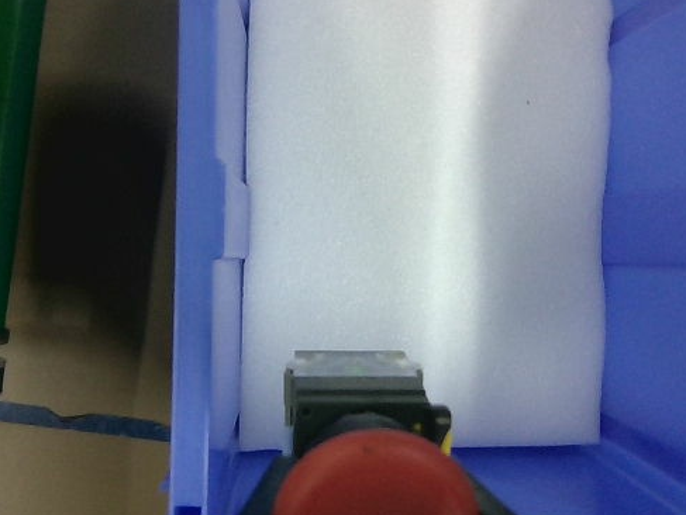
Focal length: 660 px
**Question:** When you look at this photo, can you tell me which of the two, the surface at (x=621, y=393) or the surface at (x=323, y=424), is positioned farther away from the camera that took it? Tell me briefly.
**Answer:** The surface at (x=621, y=393).

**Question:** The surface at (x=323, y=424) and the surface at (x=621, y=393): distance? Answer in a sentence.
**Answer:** It's about 192 millimetres.

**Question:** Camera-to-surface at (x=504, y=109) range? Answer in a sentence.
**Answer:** That's 313 millimetres.

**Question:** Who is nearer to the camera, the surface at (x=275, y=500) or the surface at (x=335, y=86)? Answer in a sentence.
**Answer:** The surface at (x=275, y=500) is nearer.

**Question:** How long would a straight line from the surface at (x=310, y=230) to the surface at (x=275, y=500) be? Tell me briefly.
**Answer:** Looks like 185 millimetres.

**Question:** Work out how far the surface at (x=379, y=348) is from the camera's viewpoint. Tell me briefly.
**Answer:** Roughly 310 millimetres from the viewpoint.

